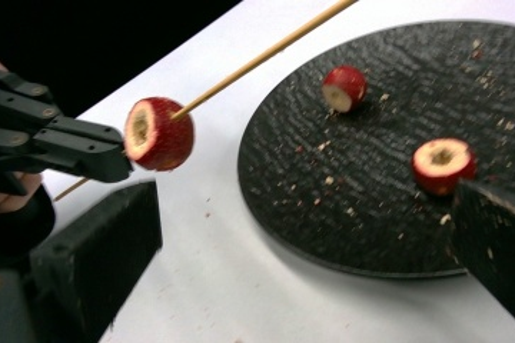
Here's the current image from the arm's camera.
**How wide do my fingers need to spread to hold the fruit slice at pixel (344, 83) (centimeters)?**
3

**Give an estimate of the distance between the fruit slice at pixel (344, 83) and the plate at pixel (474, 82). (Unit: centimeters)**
8

